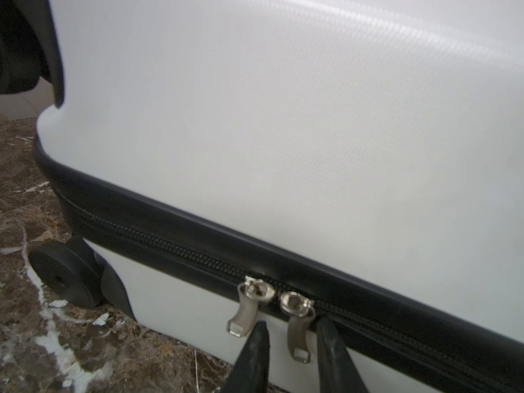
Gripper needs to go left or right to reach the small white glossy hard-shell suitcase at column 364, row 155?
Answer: Right
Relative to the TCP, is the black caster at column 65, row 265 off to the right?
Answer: Nope
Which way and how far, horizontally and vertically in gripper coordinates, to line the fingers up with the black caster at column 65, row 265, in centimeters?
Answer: Left 16.4 centimeters, down 2.3 centimeters
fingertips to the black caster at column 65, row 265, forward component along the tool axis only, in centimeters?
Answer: 6.2 centimeters
